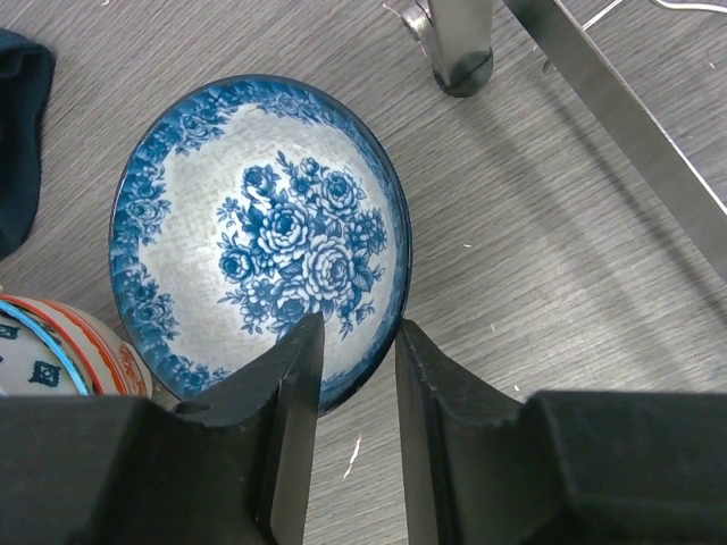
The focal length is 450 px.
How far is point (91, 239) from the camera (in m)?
0.240
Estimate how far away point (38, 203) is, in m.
0.248
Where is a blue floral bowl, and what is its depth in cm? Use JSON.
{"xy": [261, 216], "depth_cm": 16.8}
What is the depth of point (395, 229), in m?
0.144
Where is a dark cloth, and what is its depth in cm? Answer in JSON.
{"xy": [26, 61], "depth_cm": 22.5}
